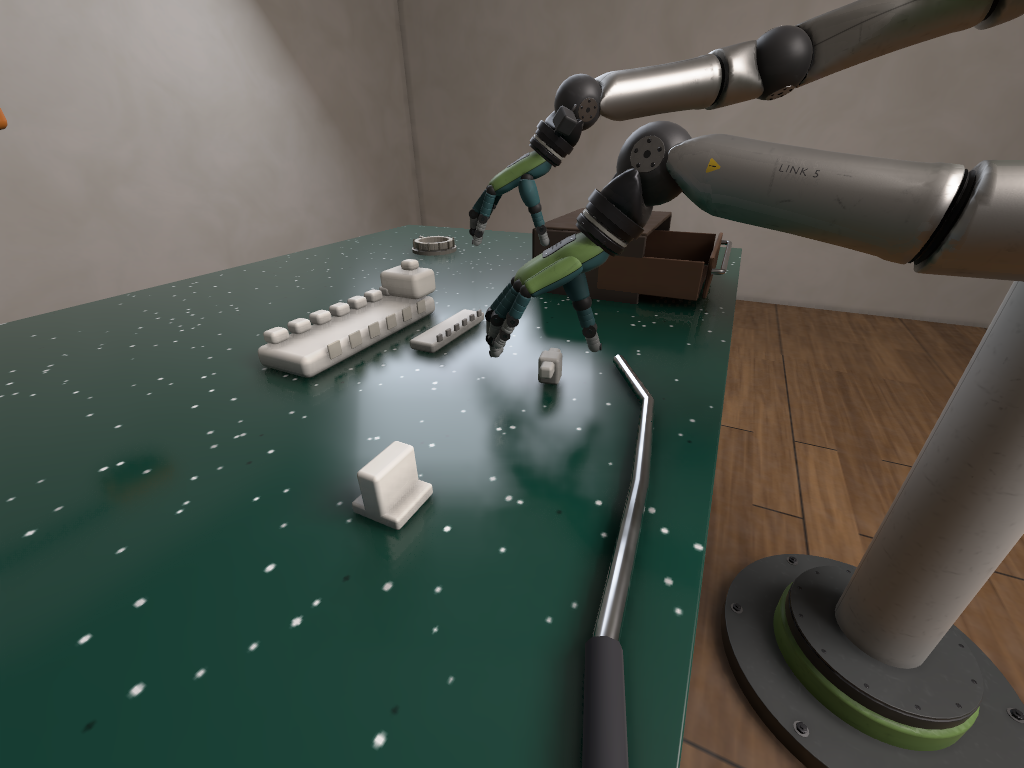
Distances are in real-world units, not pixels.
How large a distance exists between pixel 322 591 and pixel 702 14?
352.5cm

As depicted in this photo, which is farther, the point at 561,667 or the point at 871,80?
the point at 871,80

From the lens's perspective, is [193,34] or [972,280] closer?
[193,34]

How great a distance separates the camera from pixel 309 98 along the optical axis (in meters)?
2.84

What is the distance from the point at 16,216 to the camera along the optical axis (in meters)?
1.79

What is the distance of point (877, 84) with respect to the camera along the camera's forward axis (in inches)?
94.98

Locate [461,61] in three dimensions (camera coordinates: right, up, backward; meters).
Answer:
(-0.384, 2.455, -3.314)

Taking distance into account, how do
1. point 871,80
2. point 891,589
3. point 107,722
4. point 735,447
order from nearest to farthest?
point 107,722 → point 891,589 → point 735,447 → point 871,80

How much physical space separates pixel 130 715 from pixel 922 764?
119.2 cm

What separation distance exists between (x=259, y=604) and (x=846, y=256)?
11.681 feet

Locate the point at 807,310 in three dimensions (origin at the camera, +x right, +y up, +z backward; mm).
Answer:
(2022, 503, -2978)

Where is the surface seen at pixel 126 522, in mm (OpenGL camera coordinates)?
(-324, -117, -366)

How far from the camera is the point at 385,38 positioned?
3296 millimetres

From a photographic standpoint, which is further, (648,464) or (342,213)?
(342,213)

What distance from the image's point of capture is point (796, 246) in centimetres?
290.1

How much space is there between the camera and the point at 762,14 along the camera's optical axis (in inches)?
98.02

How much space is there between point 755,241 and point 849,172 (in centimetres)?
312.6

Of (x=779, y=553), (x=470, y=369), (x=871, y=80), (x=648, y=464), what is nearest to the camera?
(x=648, y=464)

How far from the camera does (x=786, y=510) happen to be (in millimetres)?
1374

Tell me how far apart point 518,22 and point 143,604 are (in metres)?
3.84

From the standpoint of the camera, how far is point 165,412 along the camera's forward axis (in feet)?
1.70

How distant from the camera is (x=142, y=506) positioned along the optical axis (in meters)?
0.38

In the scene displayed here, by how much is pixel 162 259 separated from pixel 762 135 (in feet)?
11.64
